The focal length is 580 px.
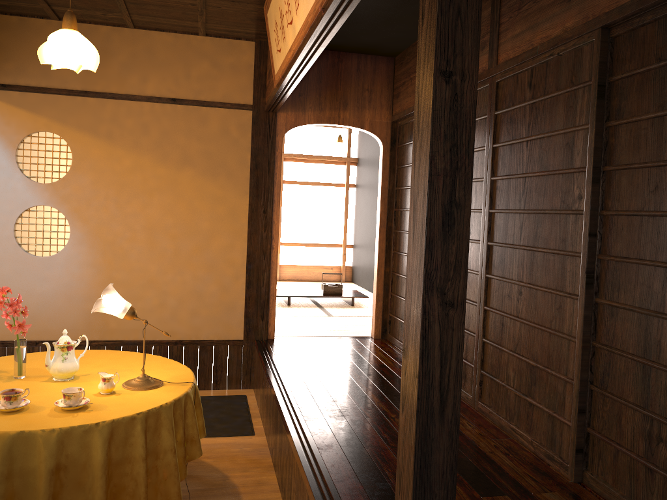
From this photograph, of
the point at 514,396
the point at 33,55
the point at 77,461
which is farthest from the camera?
the point at 33,55

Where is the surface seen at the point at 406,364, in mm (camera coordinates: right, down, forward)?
(169, 305, 1345)

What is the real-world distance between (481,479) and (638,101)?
174 centimetres

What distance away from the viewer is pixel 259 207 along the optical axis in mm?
5044

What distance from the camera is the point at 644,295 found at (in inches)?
89.5

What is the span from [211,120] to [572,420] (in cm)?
363

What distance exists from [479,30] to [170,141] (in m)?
3.99

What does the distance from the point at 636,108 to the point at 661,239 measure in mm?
557

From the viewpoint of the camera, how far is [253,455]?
373 cm

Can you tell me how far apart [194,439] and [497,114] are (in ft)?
7.99

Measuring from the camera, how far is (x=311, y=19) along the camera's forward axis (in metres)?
2.69

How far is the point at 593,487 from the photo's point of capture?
8.19ft

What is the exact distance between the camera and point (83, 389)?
253 cm

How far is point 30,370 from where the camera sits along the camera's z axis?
9.95 feet

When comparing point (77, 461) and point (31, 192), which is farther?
point (31, 192)

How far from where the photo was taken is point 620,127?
244 centimetres

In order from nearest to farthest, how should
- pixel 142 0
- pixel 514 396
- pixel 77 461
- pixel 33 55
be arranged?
pixel 77 461, pixel 514 396, pixel 142 0, pixel 33 55

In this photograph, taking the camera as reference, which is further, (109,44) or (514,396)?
(109,44)

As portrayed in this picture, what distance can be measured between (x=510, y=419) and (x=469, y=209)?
2233mm

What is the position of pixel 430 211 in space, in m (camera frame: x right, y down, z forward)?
(0.21, -0.05, 1.26)

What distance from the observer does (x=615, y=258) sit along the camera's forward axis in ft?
7.92

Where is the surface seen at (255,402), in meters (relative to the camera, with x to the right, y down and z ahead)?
(-0.65, 1.39, 4.77)

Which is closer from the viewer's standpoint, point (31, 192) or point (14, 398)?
point (14, 398)
